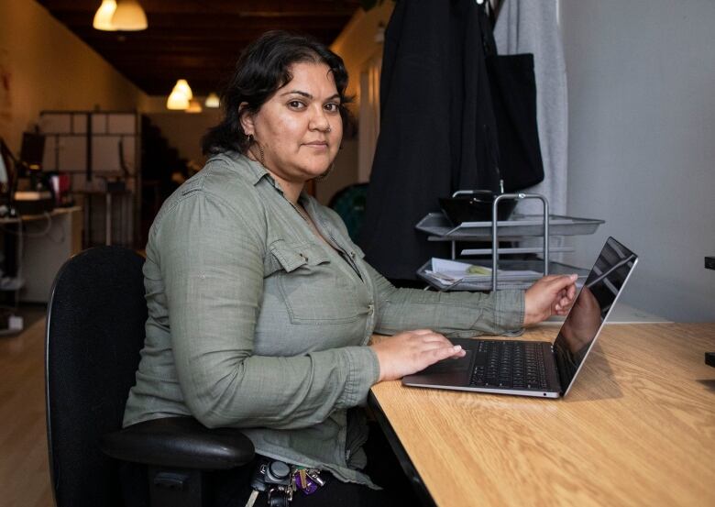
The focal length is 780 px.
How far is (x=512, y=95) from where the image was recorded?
2.20 metres

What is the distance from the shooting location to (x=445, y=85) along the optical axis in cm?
210

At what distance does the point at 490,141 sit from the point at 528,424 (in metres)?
1.24

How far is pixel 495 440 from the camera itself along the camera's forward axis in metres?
0.97

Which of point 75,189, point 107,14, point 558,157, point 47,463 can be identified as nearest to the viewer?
point 558,157

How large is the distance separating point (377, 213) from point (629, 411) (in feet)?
3.88

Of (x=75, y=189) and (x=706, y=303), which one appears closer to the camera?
(x=706, y=303)

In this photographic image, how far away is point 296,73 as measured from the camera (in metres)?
1.44

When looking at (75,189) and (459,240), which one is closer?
(459,240)

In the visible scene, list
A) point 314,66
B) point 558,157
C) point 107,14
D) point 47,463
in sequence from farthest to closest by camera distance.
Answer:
1. point 107,14
2. point 47,463
3. point 558,157
4. point 314,66

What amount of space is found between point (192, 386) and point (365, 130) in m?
7.49

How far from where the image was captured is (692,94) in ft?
5.88

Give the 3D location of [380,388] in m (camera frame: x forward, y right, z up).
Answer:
(1.22, 0.04, -0.21)

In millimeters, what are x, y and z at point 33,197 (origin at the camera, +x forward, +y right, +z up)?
(5633, -2329, 402)

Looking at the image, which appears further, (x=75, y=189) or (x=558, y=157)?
(x=75, y=189)

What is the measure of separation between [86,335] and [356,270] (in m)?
0.53

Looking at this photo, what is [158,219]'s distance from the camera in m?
1.28

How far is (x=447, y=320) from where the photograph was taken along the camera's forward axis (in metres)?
1.63

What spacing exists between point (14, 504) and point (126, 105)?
47.9 ft

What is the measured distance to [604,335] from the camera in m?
1.60

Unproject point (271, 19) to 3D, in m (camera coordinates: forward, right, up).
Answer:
(10.72, -1.17, 3.20)

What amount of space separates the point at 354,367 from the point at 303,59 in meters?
0.59

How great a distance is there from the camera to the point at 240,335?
1167 mm
